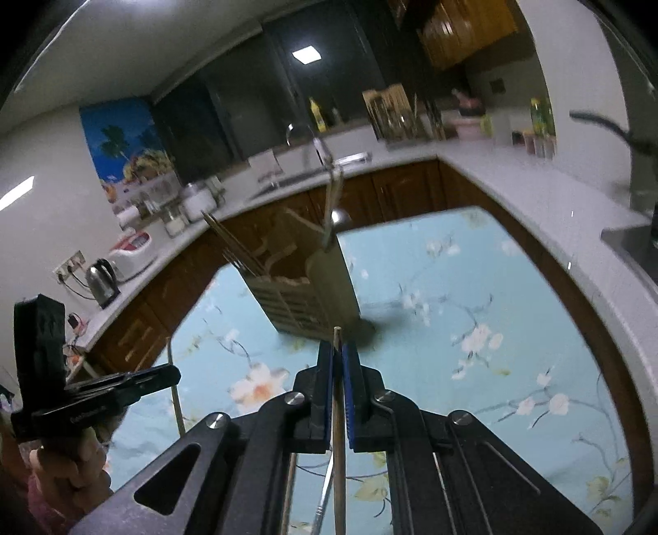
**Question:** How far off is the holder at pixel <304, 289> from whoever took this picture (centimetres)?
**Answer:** Estimated at 31.2 centimetres.

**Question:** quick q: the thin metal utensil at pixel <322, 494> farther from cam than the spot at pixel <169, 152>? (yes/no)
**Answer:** No

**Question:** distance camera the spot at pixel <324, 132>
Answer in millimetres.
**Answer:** 1569 millimetres from the camera.

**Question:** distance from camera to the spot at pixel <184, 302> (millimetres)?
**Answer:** Depth: 1232 millimetres.

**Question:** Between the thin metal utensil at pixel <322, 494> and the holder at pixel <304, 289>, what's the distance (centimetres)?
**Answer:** I get 24.0 centimetres.

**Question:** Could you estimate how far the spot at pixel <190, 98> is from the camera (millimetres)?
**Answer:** Around 1593 millimetres.

